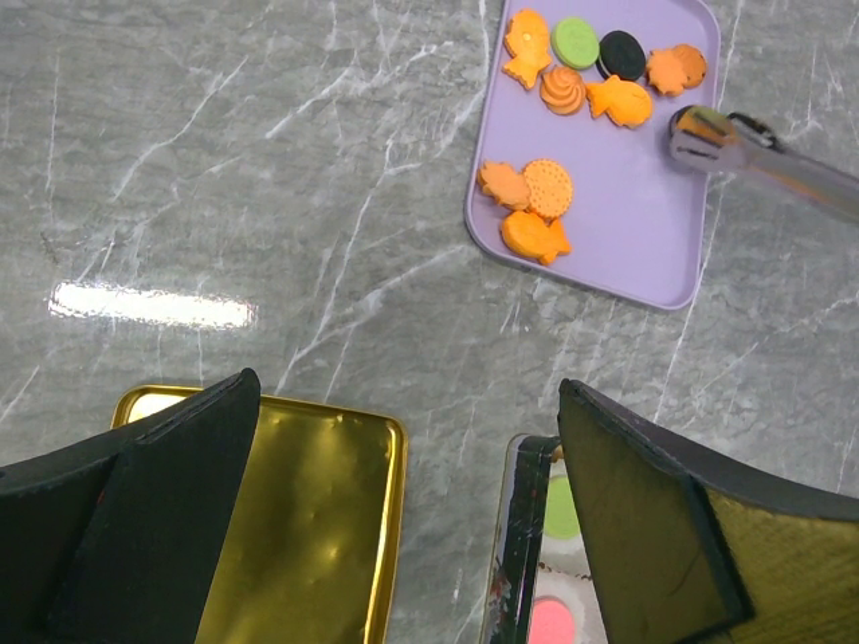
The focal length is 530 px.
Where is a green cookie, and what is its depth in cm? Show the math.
Location: (573, 36)
Edge pixels: (557, 25), (594, 62)
Apparent size = √((594 − 557)² + (62 − 25)²) = 52 px
Actual size ≈ 4.4 cm
Distance from the camera = focal length × actual size ÷ apparent size = 530 × 4.4 ÷ 52 = 44.8 cm
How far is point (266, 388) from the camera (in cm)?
33.3
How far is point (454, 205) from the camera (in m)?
0.394
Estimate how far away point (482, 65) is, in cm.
41.6
